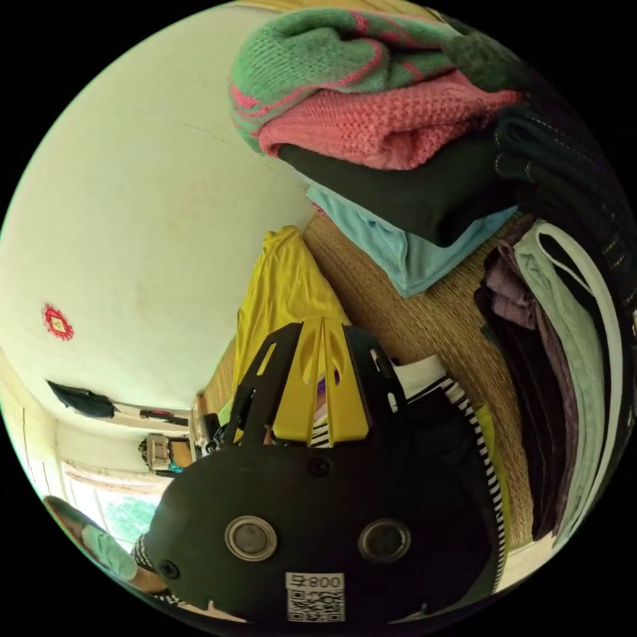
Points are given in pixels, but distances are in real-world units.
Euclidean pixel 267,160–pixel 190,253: 42.8cm
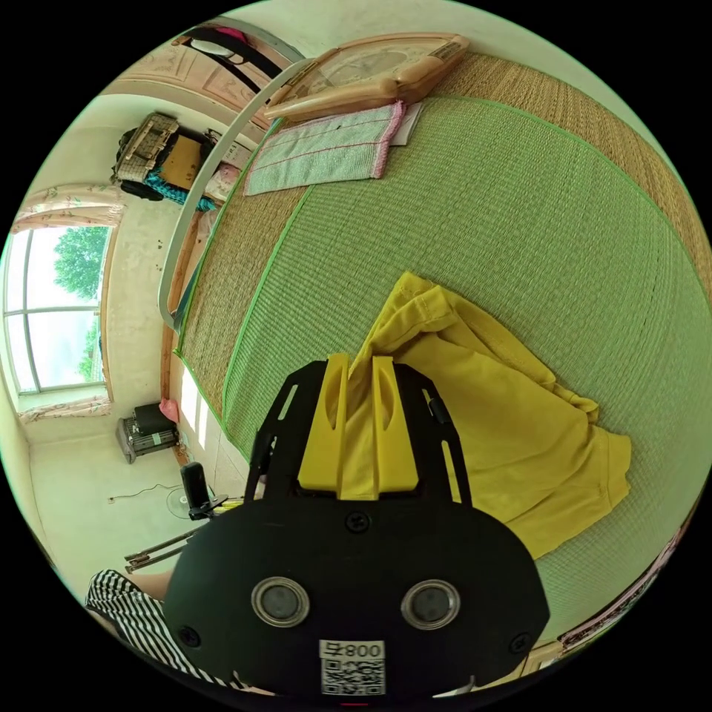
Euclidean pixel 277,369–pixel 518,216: 43.9cm
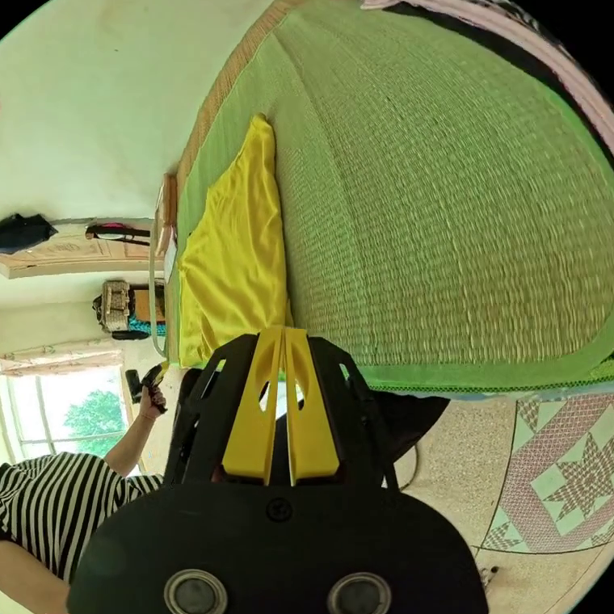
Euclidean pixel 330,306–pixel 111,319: 334.0cm
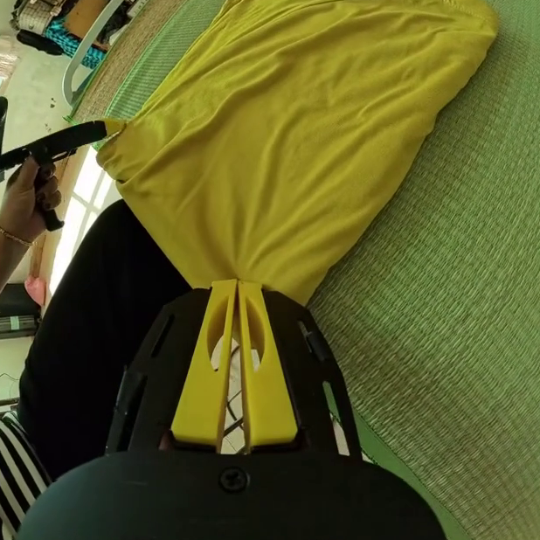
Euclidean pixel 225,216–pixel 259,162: 6.6cm
